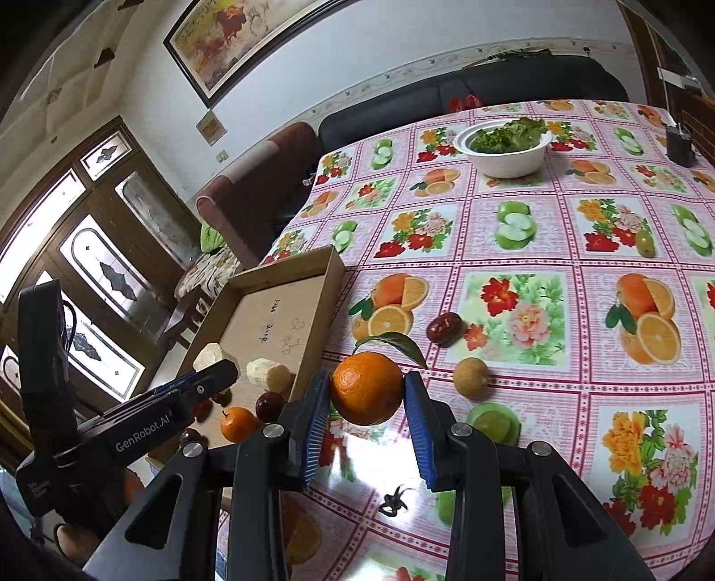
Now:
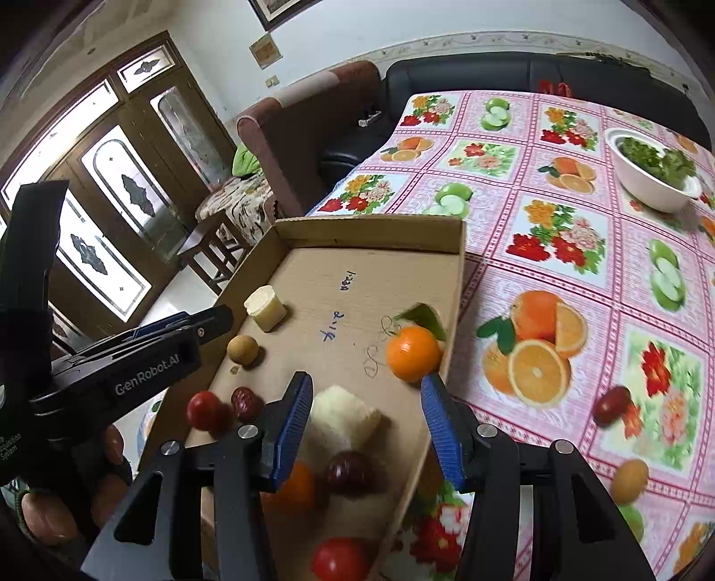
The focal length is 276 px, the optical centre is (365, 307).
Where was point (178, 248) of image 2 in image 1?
[163, 328]
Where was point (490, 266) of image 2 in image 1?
[362, 270]
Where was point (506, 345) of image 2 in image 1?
[367, 314]
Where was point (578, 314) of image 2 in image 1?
[421, 280]
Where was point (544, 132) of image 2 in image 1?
[419, 155]
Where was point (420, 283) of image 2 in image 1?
[316, 294]
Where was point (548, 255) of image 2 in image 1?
[404, 249]
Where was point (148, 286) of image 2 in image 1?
[141, 368]
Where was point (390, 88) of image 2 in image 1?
[324, 143]
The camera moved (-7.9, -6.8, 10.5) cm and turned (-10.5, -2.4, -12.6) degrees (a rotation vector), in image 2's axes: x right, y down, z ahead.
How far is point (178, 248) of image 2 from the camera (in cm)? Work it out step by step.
Match in image 1: (163, 328)
Lens distortion: too large to triangulate
Depth by eye ≈ 246.2 cm
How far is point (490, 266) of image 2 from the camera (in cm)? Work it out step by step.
Match in image 1: (362, 270)
Lens distortion: too large to triangulate
Depth by eye ≈ 21.3 cm
